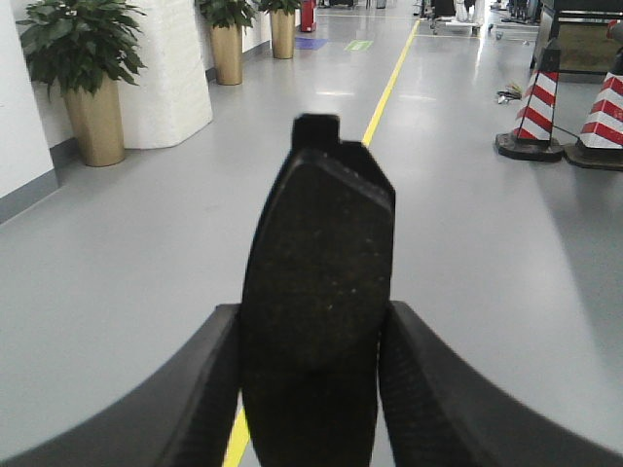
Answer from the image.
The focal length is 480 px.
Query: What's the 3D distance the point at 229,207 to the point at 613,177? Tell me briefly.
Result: Estimated: 2.2m.
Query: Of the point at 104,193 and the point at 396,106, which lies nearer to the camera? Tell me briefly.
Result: It's the point at 104,193.
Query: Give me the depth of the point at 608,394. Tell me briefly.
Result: The camera is 1.4m from the point at 608,394.
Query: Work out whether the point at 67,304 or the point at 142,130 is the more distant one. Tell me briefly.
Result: The point at 142,130 is more distant.
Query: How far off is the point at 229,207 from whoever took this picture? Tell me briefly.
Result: The depth is 2.4m.
